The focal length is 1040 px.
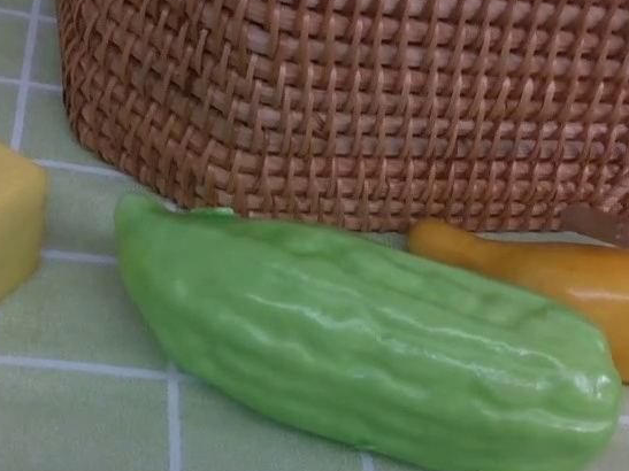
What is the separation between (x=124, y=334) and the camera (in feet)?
0.863

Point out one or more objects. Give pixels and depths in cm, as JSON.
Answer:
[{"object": "gourd", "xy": [374, 353], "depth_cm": 23.2}]

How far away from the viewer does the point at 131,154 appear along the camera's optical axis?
301mm

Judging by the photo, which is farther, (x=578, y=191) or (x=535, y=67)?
(x=578, y=191)

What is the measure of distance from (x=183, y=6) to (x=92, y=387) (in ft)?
0.329

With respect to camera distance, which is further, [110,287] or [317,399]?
[110,287]

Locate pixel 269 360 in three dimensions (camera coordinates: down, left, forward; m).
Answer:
(0.028, 0.010, 0.236)

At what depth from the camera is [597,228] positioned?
31.4 centimetres

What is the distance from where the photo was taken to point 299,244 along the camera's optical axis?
24.9cm

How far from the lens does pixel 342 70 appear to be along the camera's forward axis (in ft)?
0.901

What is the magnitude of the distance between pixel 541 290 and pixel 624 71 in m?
0.068

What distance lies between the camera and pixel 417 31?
27.3cm

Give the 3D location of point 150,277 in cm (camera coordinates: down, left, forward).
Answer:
(1.0, 3.9, 24.4)

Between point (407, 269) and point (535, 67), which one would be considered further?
point (535, 67)

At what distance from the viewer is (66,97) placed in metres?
0.317

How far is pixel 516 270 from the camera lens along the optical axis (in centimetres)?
28.3

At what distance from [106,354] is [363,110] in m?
0.095

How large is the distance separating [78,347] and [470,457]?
0.326ft
